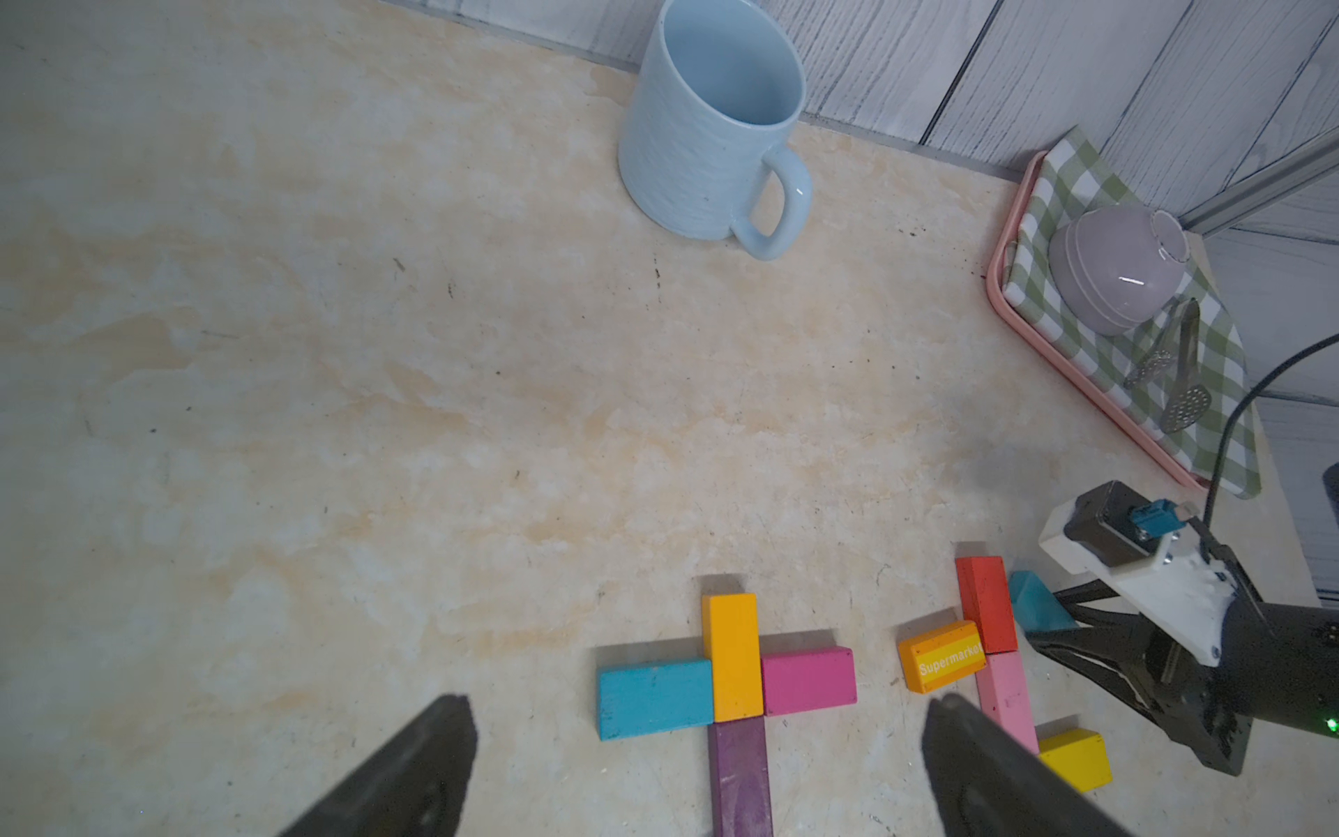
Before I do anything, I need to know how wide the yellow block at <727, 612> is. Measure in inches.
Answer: ~1.1in
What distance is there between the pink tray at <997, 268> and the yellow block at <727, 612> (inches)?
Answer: ~14.6in
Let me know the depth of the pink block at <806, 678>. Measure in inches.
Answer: ~10.5in
